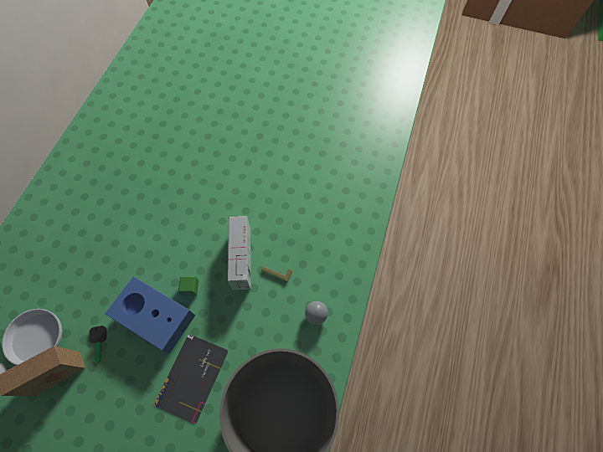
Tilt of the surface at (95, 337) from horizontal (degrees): 1°
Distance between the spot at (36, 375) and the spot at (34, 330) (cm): 9 centimeters
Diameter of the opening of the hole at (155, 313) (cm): 1 centimeter
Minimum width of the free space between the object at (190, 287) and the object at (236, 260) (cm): 4 centimeters
